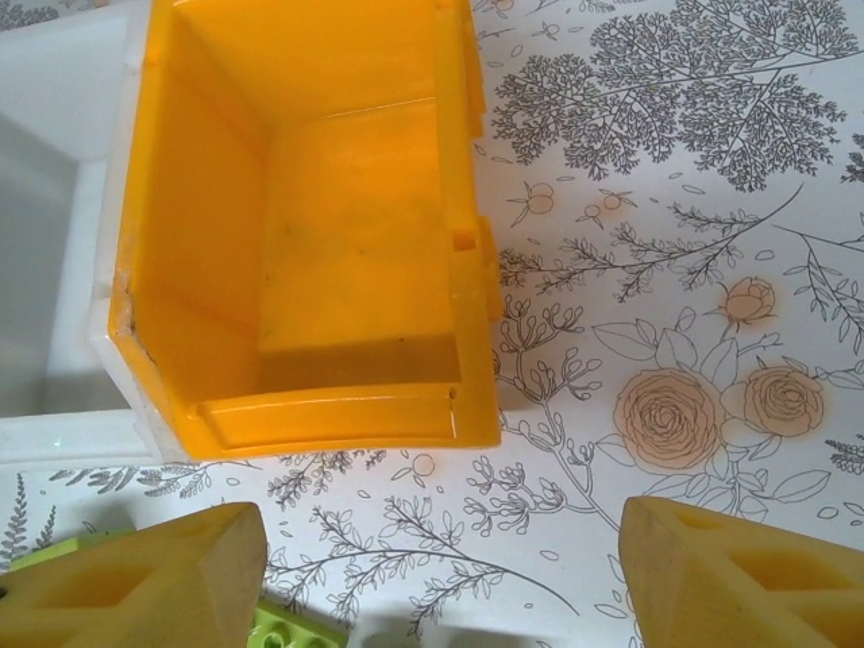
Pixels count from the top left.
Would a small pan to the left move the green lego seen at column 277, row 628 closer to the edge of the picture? no
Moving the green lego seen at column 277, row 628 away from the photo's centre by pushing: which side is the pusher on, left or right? right
